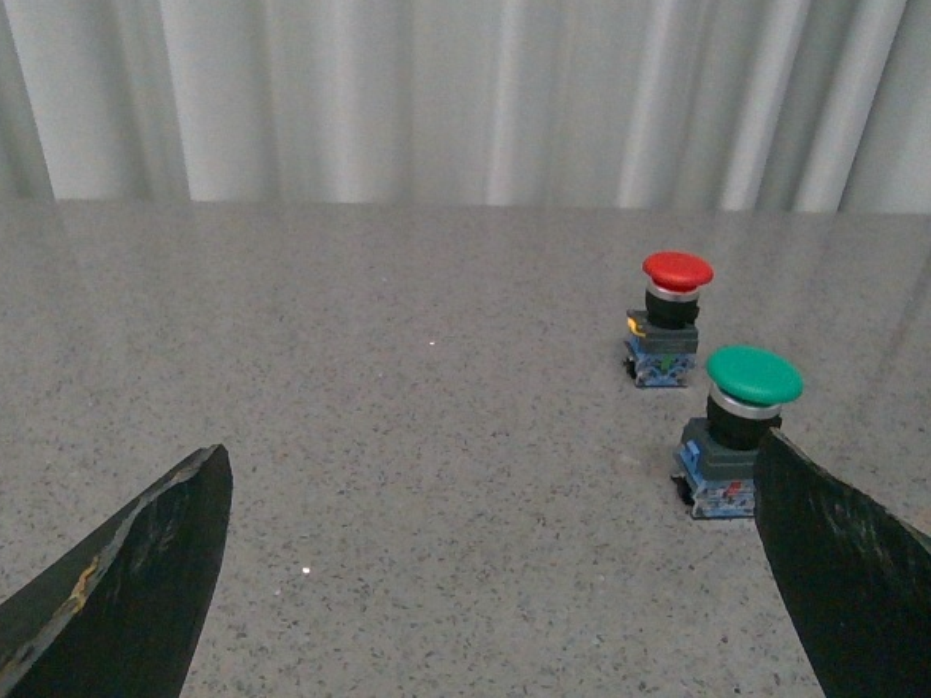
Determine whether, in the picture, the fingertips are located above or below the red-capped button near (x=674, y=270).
The fingertips appear below the red-capped button near (x=674, y=270) in the picture.
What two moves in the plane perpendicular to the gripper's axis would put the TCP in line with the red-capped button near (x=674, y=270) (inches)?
You'd move 5 inches right and 3 inches down.
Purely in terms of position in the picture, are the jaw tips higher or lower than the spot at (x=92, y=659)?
The jaw tips are higher in the picture.
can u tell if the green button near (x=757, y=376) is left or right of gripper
Right, judging by the image.
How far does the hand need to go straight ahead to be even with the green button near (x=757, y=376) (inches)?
5 inches in the pointing direction.
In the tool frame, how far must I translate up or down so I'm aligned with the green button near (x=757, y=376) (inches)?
It's 3 inches down in the gripper's frame.
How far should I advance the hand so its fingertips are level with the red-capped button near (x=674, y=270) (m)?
0.24 meters in the pointing direction.
